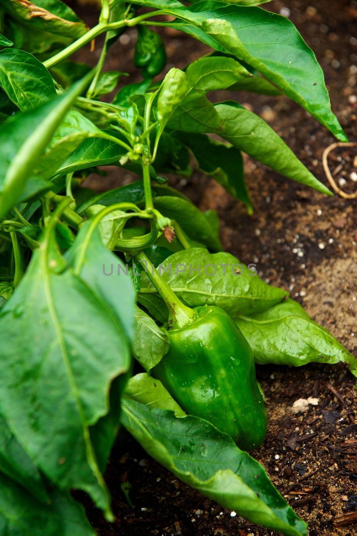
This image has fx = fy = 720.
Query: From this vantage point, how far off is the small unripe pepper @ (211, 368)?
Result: 372 millimetres
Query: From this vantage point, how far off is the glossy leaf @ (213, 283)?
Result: 404 millimetres
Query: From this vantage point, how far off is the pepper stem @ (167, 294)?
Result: 379 millimetres
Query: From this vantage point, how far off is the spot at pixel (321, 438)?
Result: 393 millimetres
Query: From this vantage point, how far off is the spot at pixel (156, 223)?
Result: 357 millimetres
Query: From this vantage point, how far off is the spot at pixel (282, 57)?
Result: 368 millimetres
